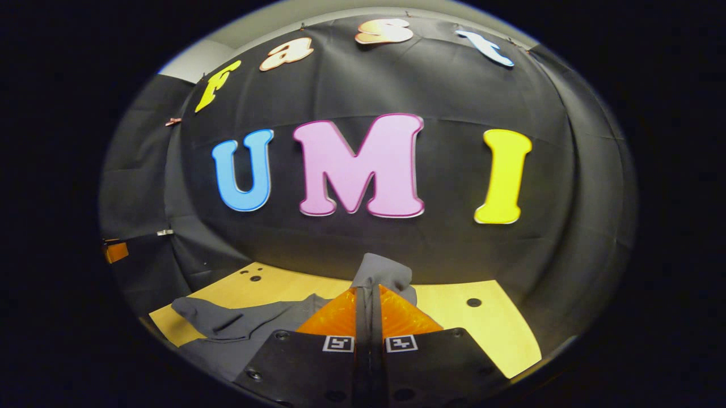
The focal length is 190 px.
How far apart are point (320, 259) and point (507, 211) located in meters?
0.654

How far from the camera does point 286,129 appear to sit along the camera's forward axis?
0.474 metres

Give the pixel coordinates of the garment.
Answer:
[227,334]

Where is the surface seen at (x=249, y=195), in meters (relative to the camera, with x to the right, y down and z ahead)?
(-0.400, -0.052, 0.548)

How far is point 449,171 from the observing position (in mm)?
428

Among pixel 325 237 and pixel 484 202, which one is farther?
pixel 325 237

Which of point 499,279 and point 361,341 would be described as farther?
point 499,279

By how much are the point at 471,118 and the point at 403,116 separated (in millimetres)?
192

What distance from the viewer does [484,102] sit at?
1.138 feet

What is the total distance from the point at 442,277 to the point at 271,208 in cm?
66.0

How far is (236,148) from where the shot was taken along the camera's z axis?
51.0 cm

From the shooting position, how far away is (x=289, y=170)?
505 millimetres

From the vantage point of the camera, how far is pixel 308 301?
19.54 inches

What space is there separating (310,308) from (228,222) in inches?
21.18

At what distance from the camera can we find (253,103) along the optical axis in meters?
0.466

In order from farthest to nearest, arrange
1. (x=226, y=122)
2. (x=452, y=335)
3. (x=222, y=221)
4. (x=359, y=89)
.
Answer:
(x=222, y=221) → (x=226, y=122) → (x=359, y=89) → (x=452, y=335)

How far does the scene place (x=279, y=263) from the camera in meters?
0.694

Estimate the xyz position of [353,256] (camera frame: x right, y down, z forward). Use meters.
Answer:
(-0.037, 0.181, 0.592)
